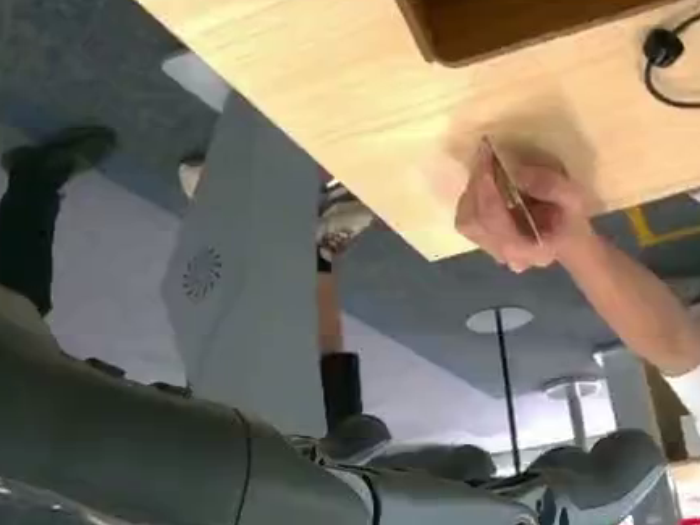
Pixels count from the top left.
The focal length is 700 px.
Input: So how much further back is point <285, 299> than the card at <511, 193>, then, in feet?
Output: 2.4 feet more distance.
Input: So how much further back is point <464, 356> than point <220, 39>, then, in feet?
Output: 10.0 feet more distance.
Input: So how much further back is point <46, 196> than point <411, 99>, then, in feet?
Output: 4.2 feet more distance.
Input: Depth reading at point <687, 445>, in feet?
Output: Around 7.4 feet.
Input: How much distance separates the camera from point <193, 91>, in feet?
Output: I'd say 5.2 feet.
